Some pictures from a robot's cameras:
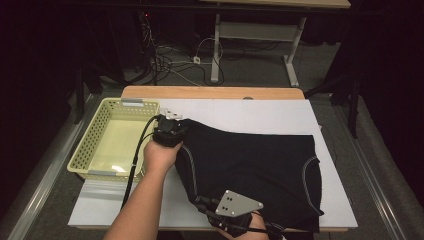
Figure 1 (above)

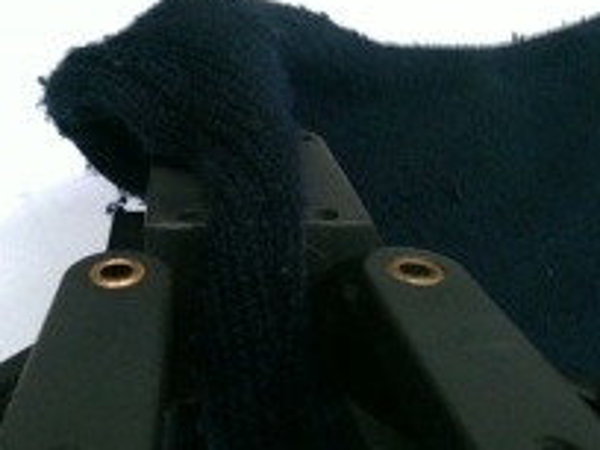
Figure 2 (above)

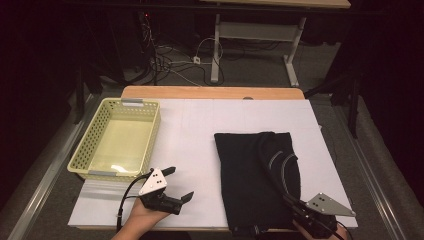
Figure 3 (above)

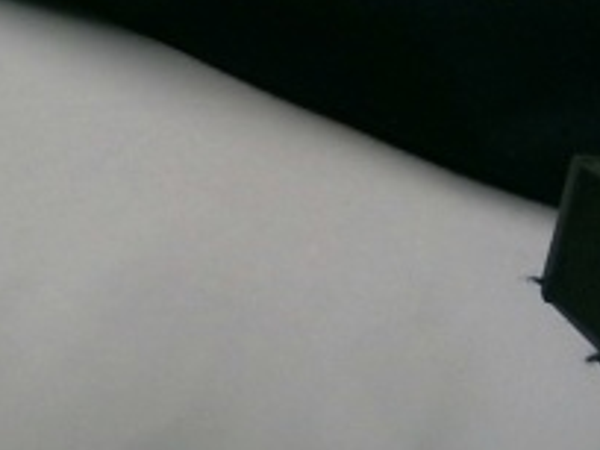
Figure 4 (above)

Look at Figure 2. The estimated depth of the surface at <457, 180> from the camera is 194 mm.
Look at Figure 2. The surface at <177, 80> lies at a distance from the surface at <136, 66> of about 8 mm.
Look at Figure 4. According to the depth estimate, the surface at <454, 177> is 204 mm from the camera.
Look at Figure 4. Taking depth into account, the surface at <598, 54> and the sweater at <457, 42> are 47 mm apart.
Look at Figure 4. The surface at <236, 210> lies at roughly 176 mm from the camera.
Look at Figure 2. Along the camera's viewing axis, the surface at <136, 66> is 108 mm out.
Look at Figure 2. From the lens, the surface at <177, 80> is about 107 mm away.
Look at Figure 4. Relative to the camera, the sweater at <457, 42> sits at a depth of 215 mm.
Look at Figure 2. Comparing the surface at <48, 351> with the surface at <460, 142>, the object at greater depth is the surface at <460, 142>.
